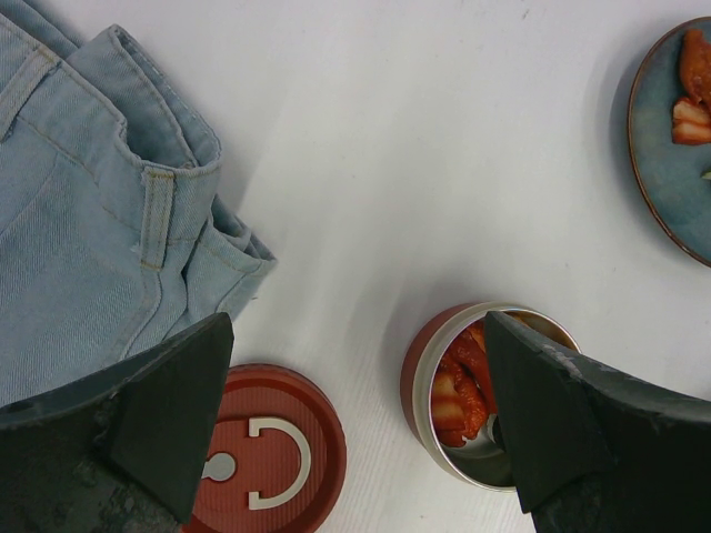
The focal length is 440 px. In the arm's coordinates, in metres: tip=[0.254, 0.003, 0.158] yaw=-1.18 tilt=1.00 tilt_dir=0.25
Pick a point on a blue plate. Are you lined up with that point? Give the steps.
Blue plate: pixel (670, 169)
Spot straight below the gripper: (313, 317)
Offset right in the image: about 0.289 m
Offset up in the image: about 0.116 m
Image right, in the arm's axes = (cos(yaw), sin(yaw)) = (cos(-1.18), sin(-1.18)) = (0.381, -0.925)
Image up, in the arm's axes = (-sin(yaw), cos(yaw)) = (0.925, 0.381)
Move = offset right * image right + offset up * image up = 0.289 * (0.381, -0.925) + 0.116 * (0.925, 0.381) = (0.217, -0.223) m
Target = tip + move = (0.254, 0.003) + (0.217, -0.223) = (0.471, -0.220) m
Distance to move = sqrt(0.217^2 + (-0.223)^2) = 0.311 m
Lined up (within 0.02 m)? 0.311 >= 0.02, so no
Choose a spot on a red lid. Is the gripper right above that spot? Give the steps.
Red lid: pixel (274, 465)
Spot straight below the gripper: (313, 317)
Offset right in the image: about -0.025 m
Offset up in the image: about -0.089 m
Image right, in the arm's axes = (cos(yaw), sin(yaw)) = (cos(-1.18), sin(-1.18)) = (0.381, -0.925)
Image up, in the arm's axes = (-sin(yaw), cos(yaw)) = (0.925, 0.381)
Move = offset right * image right + offset up * image up = -0.025 * (0.381, -0.925) + (-0.089) * (0.925, 0.381) = (-0.092, -0.011) m
Target = tip + move = (0.254, 0.003) + (-0.092, -0.011) = (0.162, -0.008) m
Distance to move = sqrt((-0.092)^2 + (-0.011)^2) = 0.093 m
Lined up (within 0.02 m)? 0.093 >= 0.02, so no
